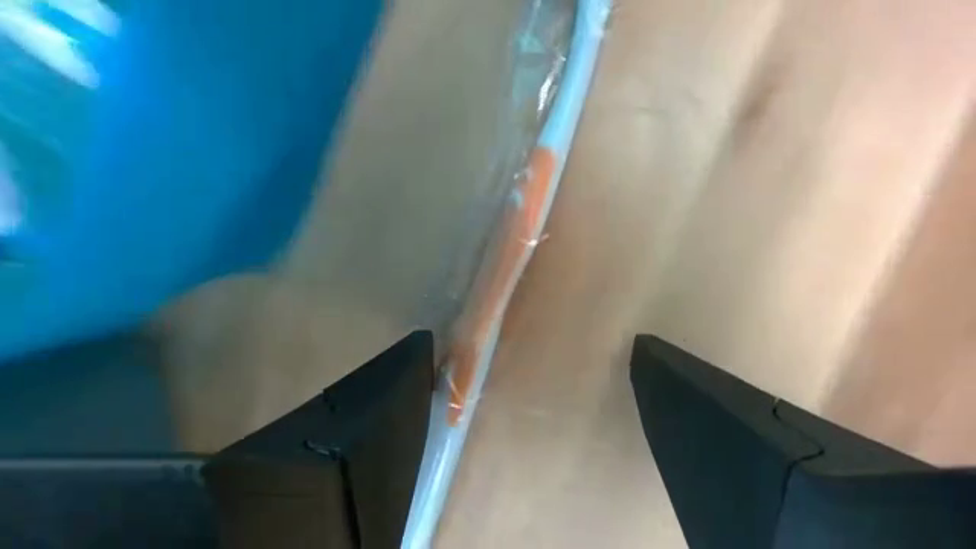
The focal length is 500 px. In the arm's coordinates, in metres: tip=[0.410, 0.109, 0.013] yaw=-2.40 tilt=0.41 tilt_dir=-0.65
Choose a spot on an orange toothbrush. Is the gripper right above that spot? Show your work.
Orange toothbrush: pixel (496, 298)
Going straight down, the gripper lands at: (536, 364)
Gap right in the image: about -0.008 m
Gap up in the image: about 0.014 m
Image right, in the arm's axes = (cos(yaw), sin(yaw)) = (cos(-2.40), sin(-2.40)) = (-0.737, -0.675)
Image up, in the arm's axes = (-sin(yaw), cos(yaw)) = (0.675, -0.737)
Move = gap right * image right + gap up * image up = -0.008 * (-0.737, -0.675) + 0.014 * (0.675, -0.737) = (0.015, -0.005) m
Goal = tip + move = (0.410, 0.109) + (0.015, -0.005) = (0.425, 0.104) m
Length of the move = sqrt(0.015^2 + (-0.005)^2) = 0.016 m
Lined up (within 0.02 m)? 0.016 < 0.02, so yes
